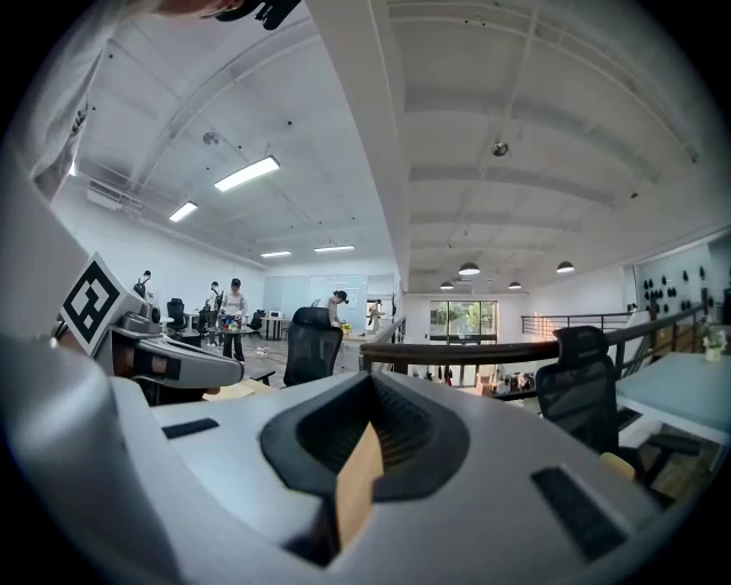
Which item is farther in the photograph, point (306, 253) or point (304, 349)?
point (306, 253)

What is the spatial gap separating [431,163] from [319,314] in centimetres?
305.6

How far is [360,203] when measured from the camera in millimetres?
3860

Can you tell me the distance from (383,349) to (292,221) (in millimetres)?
4930

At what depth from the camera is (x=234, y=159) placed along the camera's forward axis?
2.145 m

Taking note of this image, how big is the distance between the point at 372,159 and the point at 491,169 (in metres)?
2.884

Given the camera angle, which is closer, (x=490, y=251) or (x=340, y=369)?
(x=340, y=369)

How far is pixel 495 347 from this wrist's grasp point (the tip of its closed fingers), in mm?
735

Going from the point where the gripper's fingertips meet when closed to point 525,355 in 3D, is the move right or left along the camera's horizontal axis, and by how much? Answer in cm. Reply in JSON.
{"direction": "right", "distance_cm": 65.6}

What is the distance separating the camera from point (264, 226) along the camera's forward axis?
468.0 centimetres

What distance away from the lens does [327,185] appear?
322.6 centimetres

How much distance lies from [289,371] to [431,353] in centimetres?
125.6

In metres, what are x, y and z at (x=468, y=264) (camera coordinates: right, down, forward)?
(2.285, -0.548, 3.716)

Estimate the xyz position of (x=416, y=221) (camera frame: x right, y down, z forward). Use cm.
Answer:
(111.1, -166.4, 405.5)

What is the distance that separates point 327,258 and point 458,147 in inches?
186.27

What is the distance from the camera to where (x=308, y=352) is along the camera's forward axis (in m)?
1.367

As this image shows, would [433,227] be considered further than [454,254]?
No

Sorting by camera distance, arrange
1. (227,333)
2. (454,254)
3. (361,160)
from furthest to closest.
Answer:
(454,254) > (361,160) > (227,333)

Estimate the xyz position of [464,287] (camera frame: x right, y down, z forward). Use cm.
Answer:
(330.1, -1.4, 570.2)

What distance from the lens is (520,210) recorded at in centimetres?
316.6

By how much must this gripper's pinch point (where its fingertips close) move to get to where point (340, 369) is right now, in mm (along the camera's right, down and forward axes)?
(-634, 1654, 3243)

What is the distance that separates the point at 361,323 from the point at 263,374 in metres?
4.132

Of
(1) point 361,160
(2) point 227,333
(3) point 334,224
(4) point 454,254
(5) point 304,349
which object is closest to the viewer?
(5) point 304,349

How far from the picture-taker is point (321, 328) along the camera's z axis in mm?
1426

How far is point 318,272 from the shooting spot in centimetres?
555.7

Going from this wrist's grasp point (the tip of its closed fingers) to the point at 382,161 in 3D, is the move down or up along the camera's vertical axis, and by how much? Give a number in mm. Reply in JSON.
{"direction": "up", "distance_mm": 912}

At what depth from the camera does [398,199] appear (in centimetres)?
144.5
